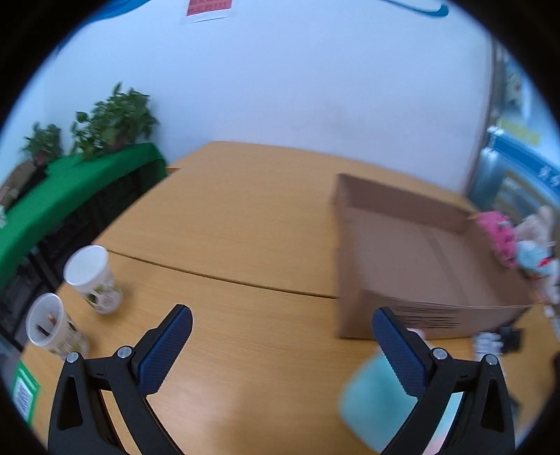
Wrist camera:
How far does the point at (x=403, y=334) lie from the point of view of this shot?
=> I'd say 7.8 cm.
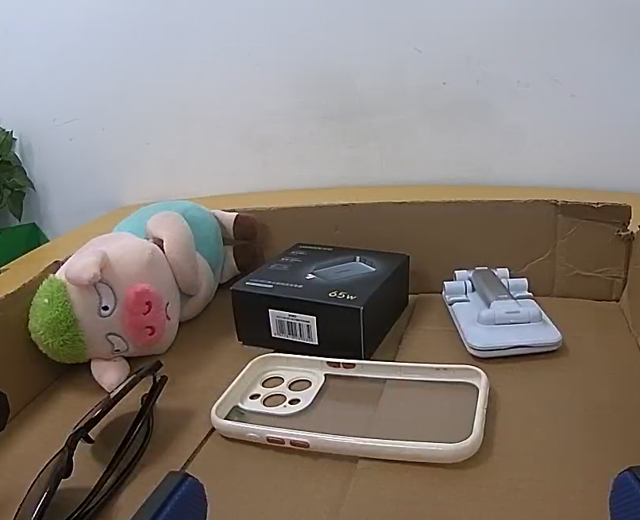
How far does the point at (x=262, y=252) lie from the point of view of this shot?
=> I'd say 45.1 cm.
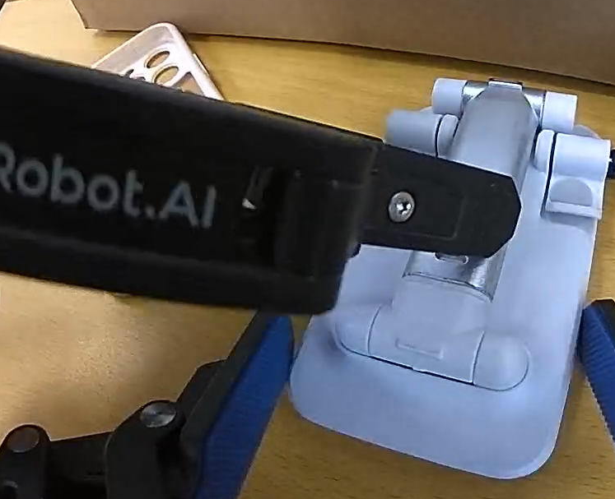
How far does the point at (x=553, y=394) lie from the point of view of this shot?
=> I'd say 10.1 cm.
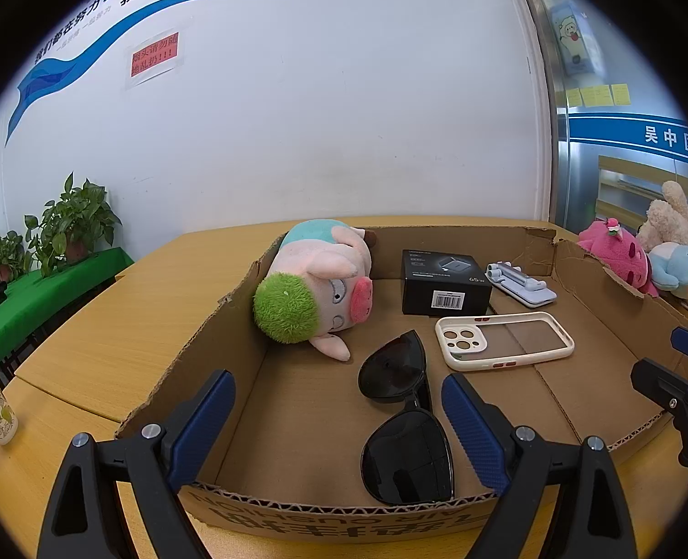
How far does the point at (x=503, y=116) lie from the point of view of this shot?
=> I'd say 69.7 cm.
